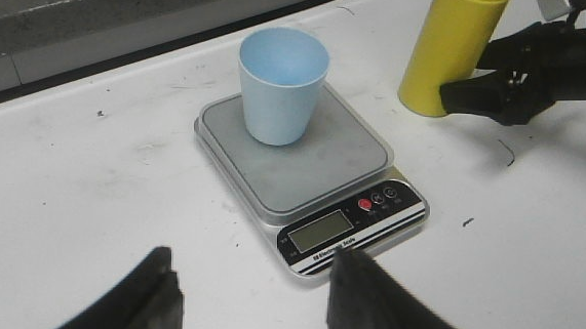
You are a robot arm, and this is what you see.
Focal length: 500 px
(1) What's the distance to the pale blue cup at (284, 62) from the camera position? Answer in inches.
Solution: 17.4 in
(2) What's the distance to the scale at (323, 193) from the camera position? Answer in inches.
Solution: 16.8 in
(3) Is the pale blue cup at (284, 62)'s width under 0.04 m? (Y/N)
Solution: N
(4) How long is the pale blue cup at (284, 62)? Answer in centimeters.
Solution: 9.9 cm
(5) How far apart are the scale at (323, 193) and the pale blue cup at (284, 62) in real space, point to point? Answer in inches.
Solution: 4.7 in
